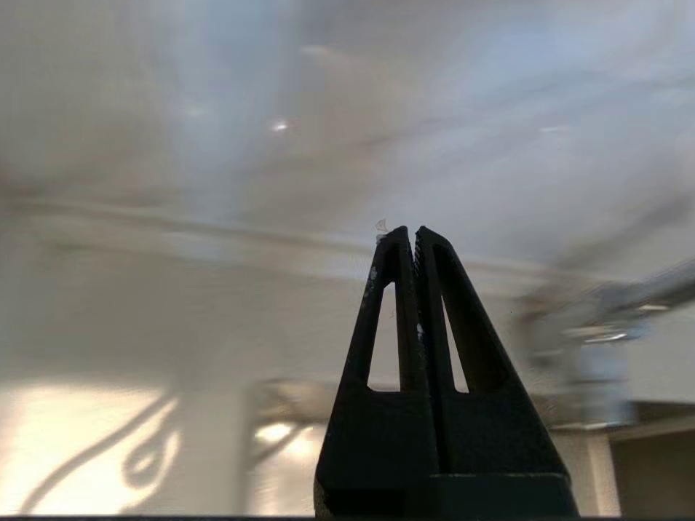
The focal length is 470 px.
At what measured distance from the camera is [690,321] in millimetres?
542

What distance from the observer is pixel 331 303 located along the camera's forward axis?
1.458ft

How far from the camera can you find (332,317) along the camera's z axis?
43.8 cm

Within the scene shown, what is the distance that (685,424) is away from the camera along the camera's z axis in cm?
50.2

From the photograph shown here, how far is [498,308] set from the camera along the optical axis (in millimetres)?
437

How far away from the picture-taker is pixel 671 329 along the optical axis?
52.8cm
